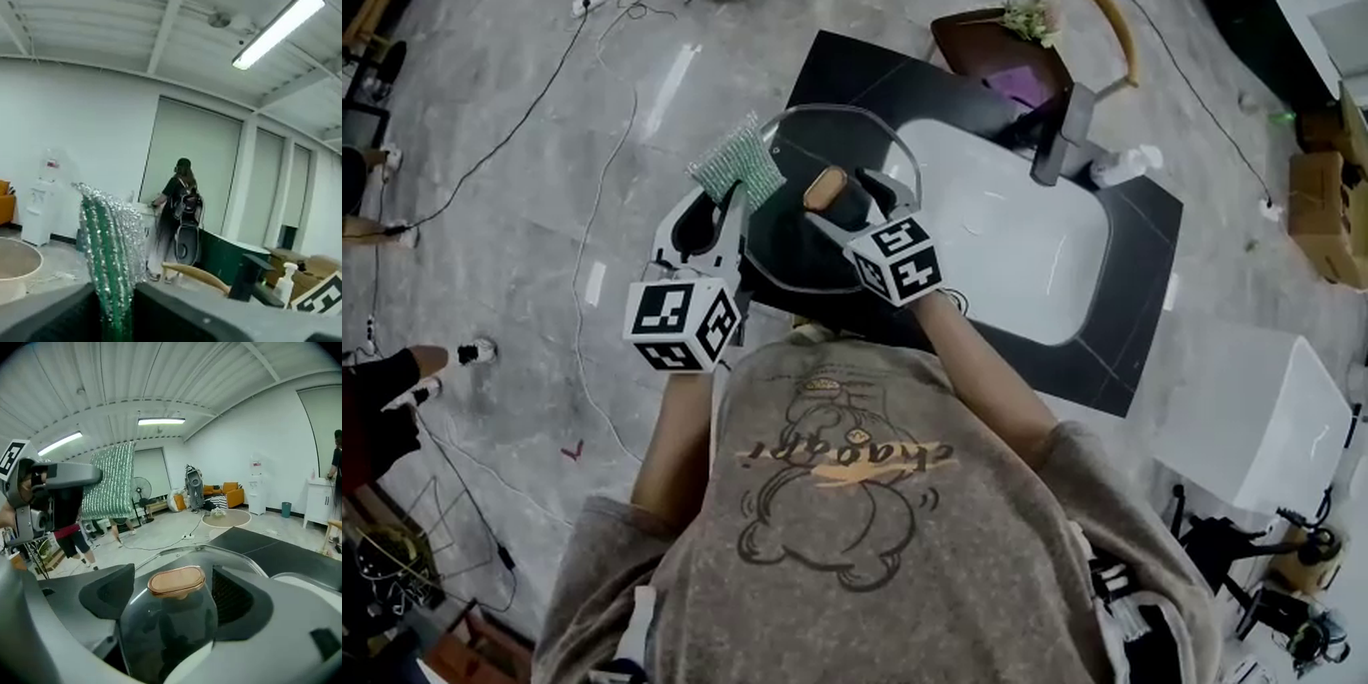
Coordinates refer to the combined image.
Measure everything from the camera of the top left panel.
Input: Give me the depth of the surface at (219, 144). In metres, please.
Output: 3.492 m
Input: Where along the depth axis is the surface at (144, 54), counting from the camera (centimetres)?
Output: 266.7 cm
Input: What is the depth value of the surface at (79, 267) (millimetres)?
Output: 1899 mm
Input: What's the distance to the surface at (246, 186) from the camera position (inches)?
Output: 137.1 in
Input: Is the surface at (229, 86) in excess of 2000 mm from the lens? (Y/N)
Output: Y
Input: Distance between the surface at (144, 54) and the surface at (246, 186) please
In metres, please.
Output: 2.647 m
